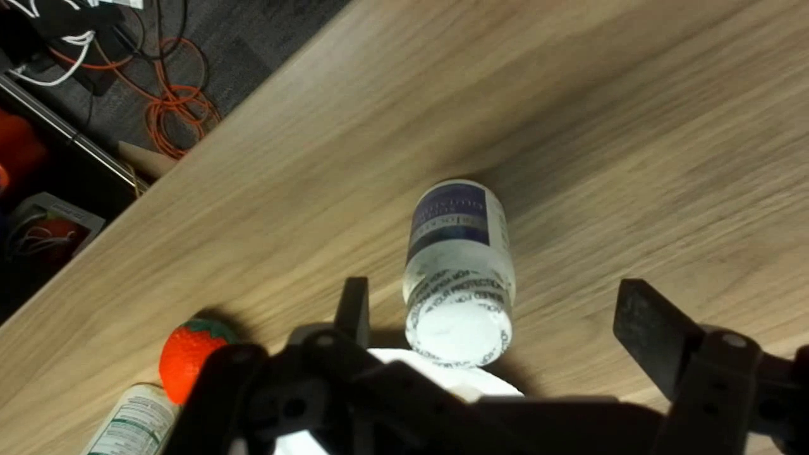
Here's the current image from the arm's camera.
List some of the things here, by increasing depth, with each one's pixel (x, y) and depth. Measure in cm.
white pill bottle: [459, 284], 16.3 cm
red toy strawberry: [186, 349], 26.6 cm
white plate: [471, 384], 28.0 cm
white bottle: [141, 421], 31.8 cm
white cable: [30, 244], 129.4 cm
orange cable: [189, 103], 135.7 cm

